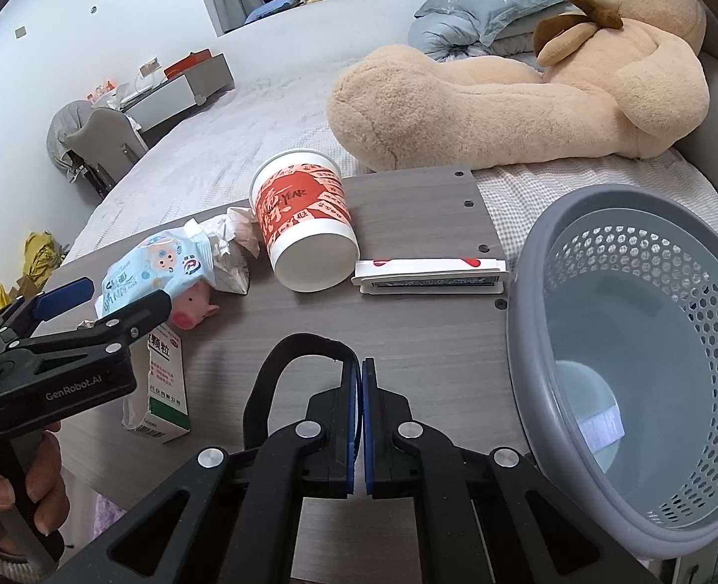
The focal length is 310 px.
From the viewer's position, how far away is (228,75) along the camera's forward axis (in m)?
1.31

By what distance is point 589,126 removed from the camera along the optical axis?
330mm

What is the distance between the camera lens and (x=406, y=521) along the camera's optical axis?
0.11m

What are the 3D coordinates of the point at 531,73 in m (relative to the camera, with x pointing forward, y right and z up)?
(0.498, 0.408, 0.520)

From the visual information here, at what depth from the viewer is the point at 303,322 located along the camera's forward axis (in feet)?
0.62

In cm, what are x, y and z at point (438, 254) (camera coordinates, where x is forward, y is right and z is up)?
(20.0, 5.3, 2.6)

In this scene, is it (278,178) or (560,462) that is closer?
(560,462)

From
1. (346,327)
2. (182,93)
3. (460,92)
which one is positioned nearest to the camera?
(346,327)

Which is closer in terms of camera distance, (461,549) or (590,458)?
(461,549)

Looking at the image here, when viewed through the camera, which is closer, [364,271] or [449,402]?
[449,402]

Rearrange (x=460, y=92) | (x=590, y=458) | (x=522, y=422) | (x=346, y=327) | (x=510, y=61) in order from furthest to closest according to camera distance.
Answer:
(x=510, y=61) > (x=460, y=92) > (x=346, y=327) > (x=522, y=422) > (x=590, y=458)

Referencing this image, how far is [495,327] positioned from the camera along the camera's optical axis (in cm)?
16.0

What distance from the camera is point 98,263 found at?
32.8 cm

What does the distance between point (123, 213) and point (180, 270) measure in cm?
76.8

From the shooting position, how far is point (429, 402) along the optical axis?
0.14m

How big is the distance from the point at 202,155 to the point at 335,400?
2.917 feet

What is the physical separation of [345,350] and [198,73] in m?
1.66

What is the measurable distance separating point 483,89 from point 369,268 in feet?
1.27

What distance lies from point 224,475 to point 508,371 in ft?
0.46

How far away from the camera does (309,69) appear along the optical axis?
1.23m

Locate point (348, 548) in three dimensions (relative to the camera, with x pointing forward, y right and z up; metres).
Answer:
(0.104, -0.005, -0.118)

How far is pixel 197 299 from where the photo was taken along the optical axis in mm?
191

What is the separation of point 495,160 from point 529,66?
449 mm
